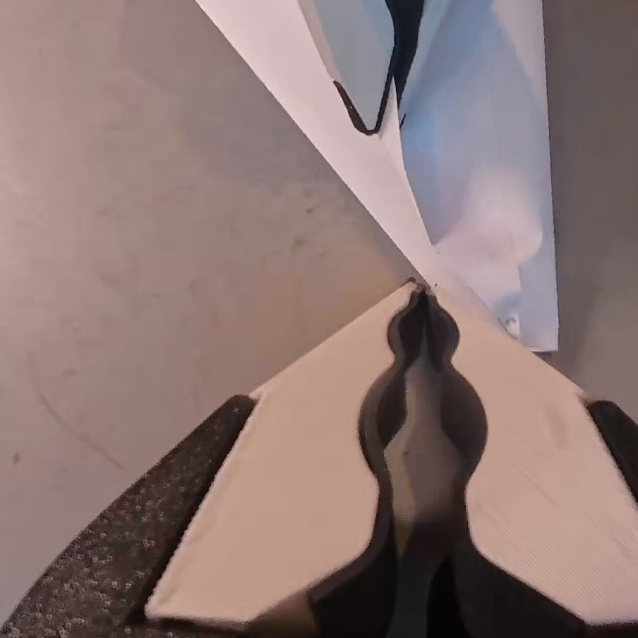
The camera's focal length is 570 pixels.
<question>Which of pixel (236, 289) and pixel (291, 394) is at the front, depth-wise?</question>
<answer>pixel (291, 394)</answer>
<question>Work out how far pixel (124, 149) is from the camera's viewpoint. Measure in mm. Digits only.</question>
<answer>173</answer>
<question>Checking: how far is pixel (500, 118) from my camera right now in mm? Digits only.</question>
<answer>160</answer>
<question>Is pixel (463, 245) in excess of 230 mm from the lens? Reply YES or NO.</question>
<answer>NO</answer>
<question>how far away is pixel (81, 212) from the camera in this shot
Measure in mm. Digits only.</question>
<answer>168</answer>
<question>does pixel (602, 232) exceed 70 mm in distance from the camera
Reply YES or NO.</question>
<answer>YES</answer>
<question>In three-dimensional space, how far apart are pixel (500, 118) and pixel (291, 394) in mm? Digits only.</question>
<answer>109</answer>
